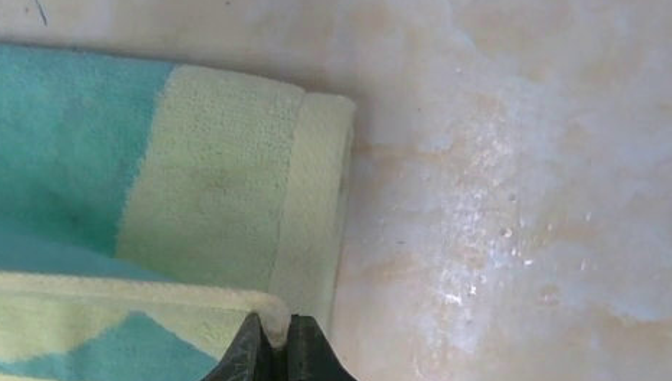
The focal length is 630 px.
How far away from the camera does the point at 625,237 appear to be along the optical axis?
208mm

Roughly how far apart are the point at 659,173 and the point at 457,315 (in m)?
0.078

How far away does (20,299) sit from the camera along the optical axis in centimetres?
22.0

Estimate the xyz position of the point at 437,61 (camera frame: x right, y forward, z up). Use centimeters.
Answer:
(3.2, 20.1, 4.0)

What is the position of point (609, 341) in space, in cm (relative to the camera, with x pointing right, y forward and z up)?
(9.3, 21.4, -5.2)

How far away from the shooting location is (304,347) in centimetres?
11.5

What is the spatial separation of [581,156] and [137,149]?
0.143 metres

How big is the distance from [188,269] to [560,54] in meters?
0.137

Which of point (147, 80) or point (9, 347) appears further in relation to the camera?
point (9, 347)

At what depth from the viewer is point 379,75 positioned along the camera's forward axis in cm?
20.3

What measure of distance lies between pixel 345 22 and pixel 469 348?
0.118m

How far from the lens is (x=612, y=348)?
0.704 ft

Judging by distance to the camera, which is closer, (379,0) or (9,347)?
(379,0)

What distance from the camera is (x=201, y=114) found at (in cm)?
19.8

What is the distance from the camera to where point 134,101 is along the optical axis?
20.0 centimetres

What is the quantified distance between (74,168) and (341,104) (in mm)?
92

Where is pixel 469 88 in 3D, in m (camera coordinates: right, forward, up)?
(0.042, 0.202, 0.032)

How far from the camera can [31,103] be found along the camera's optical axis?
20.4 centimetres

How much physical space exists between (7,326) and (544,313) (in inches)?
7.66

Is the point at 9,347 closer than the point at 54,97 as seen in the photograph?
No

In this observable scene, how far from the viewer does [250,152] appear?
19.8cm
